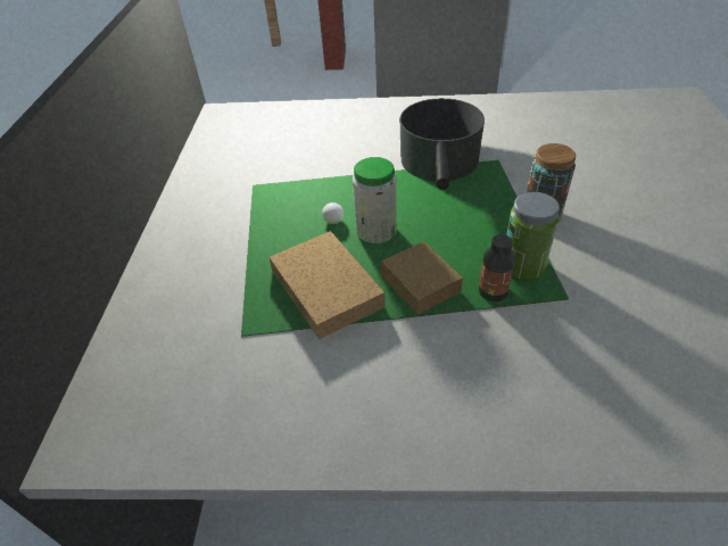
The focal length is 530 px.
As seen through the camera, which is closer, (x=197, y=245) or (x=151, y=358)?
(x=151, y=358)

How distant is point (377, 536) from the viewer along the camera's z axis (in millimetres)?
1238

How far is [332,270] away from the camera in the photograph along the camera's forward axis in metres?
0.868

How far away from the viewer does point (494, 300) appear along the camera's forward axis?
2.780 ft

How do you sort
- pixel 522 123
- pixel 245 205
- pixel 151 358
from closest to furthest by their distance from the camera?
pixel 151 358, pixel 245 205, pixel 522 123

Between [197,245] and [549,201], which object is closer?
[549,201]

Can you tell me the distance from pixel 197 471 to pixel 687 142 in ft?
3.753

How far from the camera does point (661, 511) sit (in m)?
1.245

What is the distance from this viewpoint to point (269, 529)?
126.1 centimetres

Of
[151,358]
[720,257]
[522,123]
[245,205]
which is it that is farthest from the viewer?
[522,123]

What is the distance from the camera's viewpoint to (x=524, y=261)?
844 millimetres

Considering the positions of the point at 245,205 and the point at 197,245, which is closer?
the point at 197,245

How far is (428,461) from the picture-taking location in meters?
0.672

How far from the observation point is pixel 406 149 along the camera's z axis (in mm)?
1076

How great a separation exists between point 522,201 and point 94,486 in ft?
2.312

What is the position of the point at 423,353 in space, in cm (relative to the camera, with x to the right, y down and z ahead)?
(8.8, 11.8, 78.9)

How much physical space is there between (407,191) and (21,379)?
714mm

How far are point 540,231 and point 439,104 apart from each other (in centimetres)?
46.4

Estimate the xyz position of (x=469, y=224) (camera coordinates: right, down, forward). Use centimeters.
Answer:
(19.4, -8.9, 98.4)

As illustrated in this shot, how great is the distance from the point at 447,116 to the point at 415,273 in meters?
0.464

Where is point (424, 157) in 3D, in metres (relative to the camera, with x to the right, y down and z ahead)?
(0.120, -0.227, 1.051)

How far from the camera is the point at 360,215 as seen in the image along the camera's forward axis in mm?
923

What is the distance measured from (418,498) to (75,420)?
478 mm
